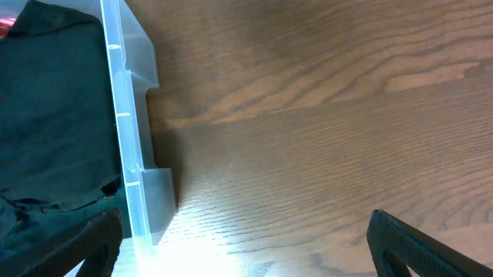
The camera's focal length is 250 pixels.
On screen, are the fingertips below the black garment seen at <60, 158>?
yes

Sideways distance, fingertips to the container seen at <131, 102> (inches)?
3.4 in to the left

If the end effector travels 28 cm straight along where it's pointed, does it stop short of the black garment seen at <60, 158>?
no

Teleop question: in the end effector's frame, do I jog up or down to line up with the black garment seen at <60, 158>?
down

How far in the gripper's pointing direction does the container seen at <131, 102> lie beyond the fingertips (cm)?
11.1 cm

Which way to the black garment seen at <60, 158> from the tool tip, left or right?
left

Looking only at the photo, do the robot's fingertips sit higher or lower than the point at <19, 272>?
higher

